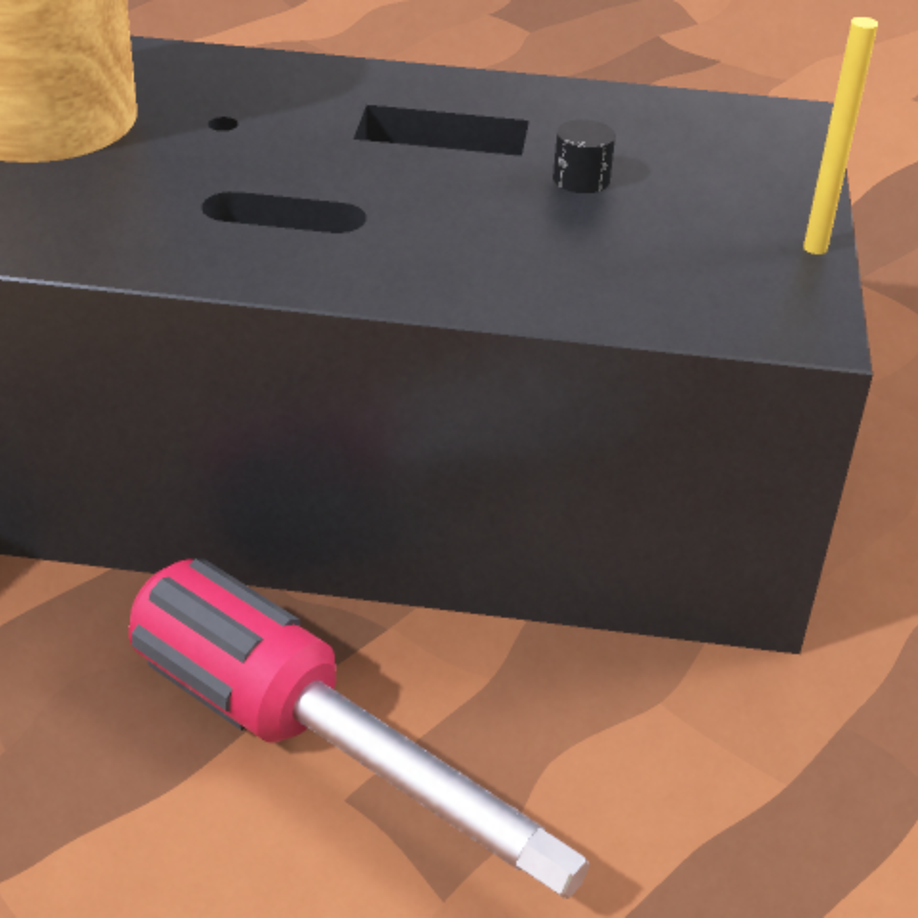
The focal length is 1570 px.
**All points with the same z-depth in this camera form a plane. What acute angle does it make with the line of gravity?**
39°.

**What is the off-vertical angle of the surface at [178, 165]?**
90°.

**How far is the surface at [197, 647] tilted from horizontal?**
52°.

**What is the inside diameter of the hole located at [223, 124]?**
0.007 meters.

